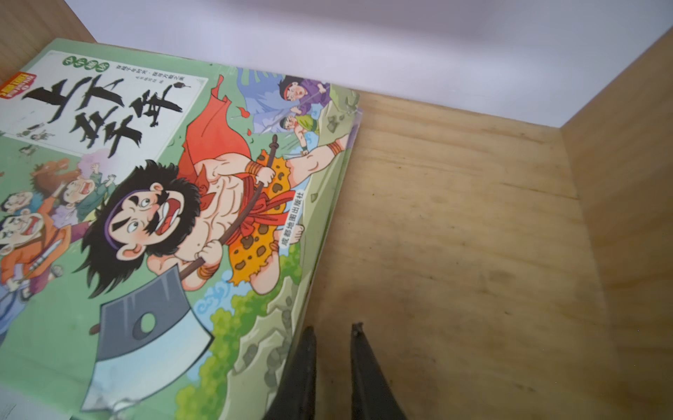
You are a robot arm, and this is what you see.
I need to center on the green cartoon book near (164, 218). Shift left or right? Left
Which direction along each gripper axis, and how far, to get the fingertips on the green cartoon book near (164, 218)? Left by 8.0 cm, up by 3.3 cm, forward by 3.5 cm
